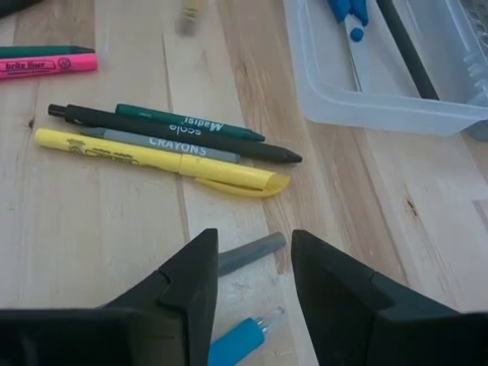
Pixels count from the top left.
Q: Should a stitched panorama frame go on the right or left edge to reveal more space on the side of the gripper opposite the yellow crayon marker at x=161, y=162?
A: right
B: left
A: A: right
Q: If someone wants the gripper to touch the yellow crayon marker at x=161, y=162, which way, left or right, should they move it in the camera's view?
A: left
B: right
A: A: left
